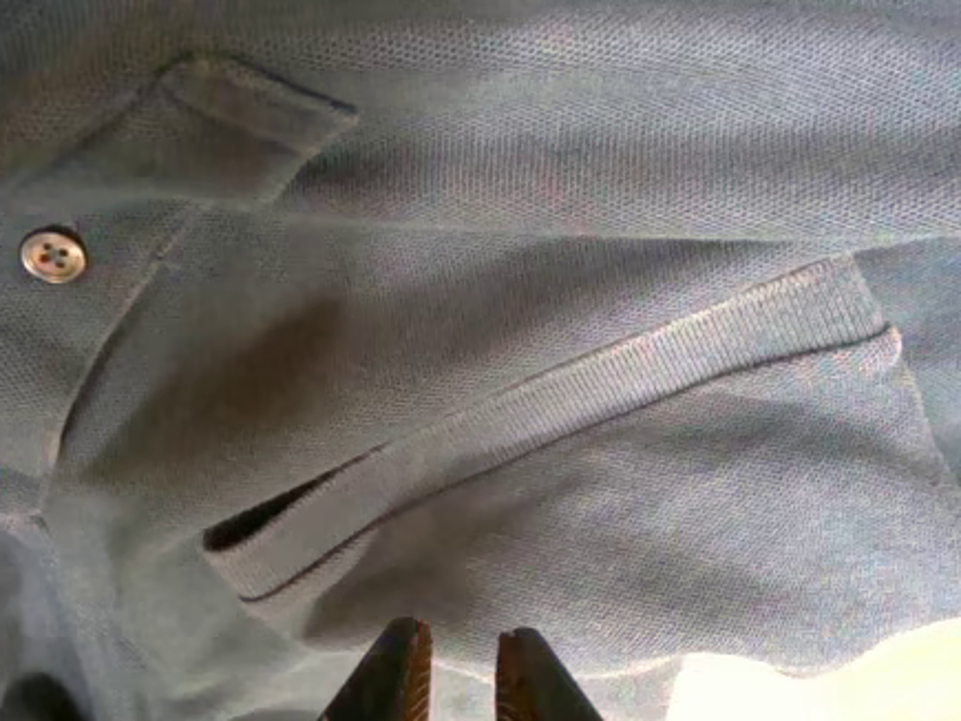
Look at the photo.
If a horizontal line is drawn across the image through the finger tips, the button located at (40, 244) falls above it.
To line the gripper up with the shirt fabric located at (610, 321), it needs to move 3.3cm right.
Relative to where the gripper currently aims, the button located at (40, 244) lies 8.3cm left and 3.8cm up.
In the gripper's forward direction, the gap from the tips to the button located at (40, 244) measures 6.8cm.
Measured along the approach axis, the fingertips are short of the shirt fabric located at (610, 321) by 8.3cm.
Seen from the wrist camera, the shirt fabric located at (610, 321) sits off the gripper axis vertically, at 1.7cm up.
